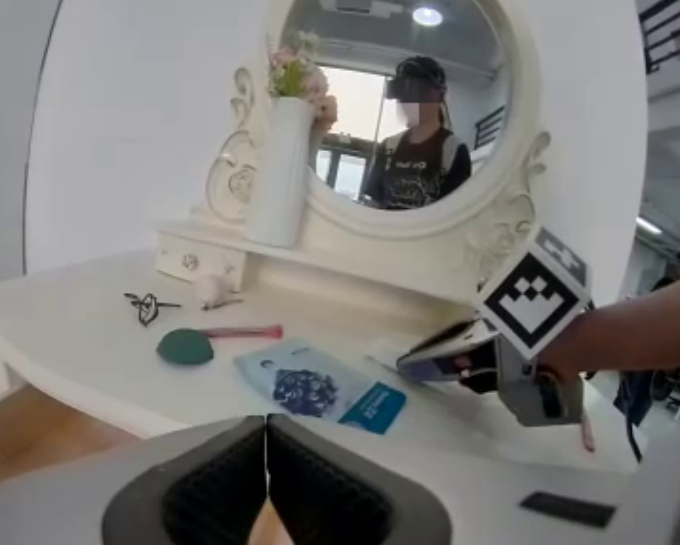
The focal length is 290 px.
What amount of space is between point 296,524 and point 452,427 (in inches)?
9.09

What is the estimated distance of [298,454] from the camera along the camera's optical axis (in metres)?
0.08

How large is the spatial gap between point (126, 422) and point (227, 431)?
15.4 centimetres

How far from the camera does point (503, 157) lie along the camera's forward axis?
0.52m

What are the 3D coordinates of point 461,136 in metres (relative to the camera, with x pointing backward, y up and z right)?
(-0.537, 0.260, 0.245)

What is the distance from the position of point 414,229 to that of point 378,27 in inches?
16.45

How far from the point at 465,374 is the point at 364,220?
338mm

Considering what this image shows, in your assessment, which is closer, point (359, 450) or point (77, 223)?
point (359, 450)

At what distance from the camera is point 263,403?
0.22 meters

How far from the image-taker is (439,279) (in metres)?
0.56

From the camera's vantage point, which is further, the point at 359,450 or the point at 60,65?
the point at 60,65

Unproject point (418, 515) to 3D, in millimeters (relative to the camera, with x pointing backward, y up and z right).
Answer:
(-54, -53, 20)

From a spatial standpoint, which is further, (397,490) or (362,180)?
(362,180)

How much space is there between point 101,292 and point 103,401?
218 millimetres

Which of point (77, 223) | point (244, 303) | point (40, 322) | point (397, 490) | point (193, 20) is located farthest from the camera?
point (77, 223)

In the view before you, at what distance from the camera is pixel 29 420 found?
0.17 metres

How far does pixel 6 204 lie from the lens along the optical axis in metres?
0.49

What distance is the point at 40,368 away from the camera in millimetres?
150

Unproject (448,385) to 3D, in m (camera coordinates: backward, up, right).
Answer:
(-0.345, -0.137, 0.138)

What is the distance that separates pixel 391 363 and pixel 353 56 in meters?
0.56

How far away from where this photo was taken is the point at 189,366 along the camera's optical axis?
233 millimetres

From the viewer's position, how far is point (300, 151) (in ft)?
1.45

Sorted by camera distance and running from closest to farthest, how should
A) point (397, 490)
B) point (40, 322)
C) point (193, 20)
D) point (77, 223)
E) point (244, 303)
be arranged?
point (397, 490) → point (40, 322) → point (244, 303) → point (193, 20) → point (77, 223)
